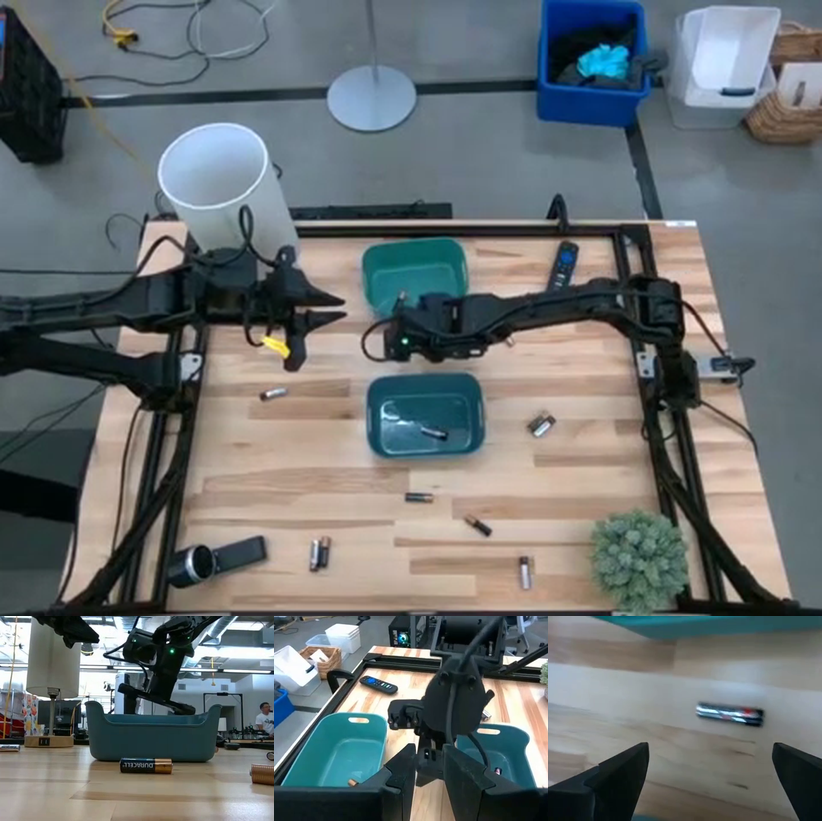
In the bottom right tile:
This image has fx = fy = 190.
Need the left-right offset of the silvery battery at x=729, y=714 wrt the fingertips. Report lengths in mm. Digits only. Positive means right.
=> 19
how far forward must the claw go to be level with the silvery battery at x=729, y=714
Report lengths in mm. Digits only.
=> 44
